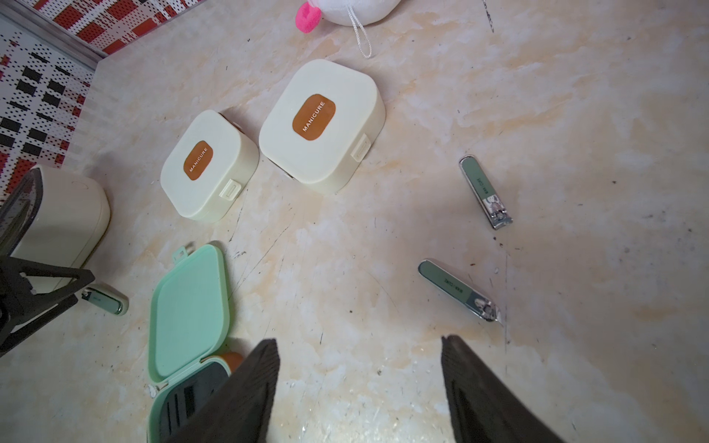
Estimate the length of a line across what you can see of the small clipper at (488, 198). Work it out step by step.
Real span ≈ 5.8 cm
Edges: (463, 157), (504, 225)
Apparent span = √((504 - 463)² + (225 - 157)²) = 79 px
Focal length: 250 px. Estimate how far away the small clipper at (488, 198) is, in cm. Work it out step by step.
Distance from the camera = focal length · real span / apparent span = 250 · 5.8 / 79 = 18.4 cm
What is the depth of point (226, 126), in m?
0.288
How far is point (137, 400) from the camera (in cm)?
26.9
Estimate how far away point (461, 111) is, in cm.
21.4
